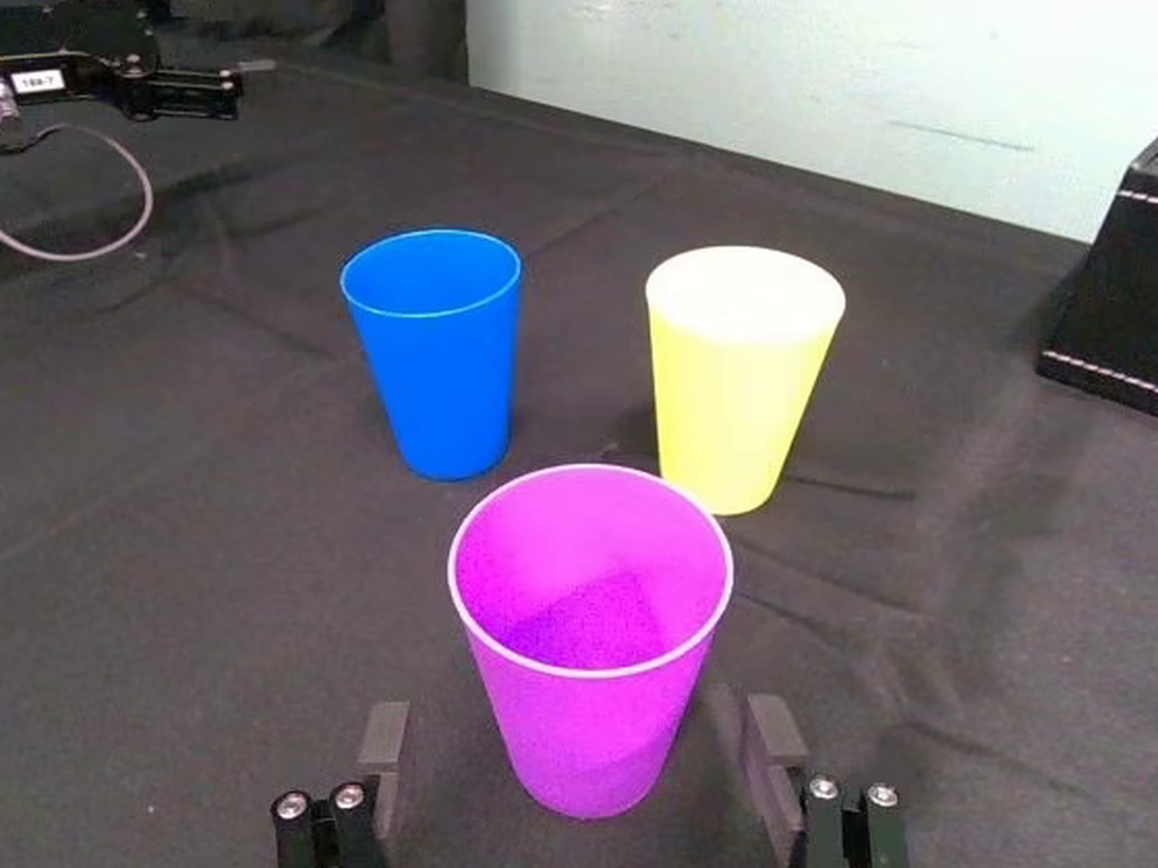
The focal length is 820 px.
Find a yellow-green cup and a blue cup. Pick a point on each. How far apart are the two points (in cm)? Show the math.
Yellow-green cup: at (746, 317), depth ≈ 29.9 cm
Blue cup: at (431, 295), depth ≈ 32.0 cm
Offset in the image plane ≈ 11.9 cm
Depth offset = 32.0 − 29.9 = 2.1 cm
Distance = √(offset in the image plane² + depth offset²) = √(11.9² + 2.1²) = 12.1 cm
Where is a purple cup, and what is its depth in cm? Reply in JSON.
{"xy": [589, 570], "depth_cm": 22.4}
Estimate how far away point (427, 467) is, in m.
0.321
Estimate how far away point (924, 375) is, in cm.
36.9
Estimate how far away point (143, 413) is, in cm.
36.9
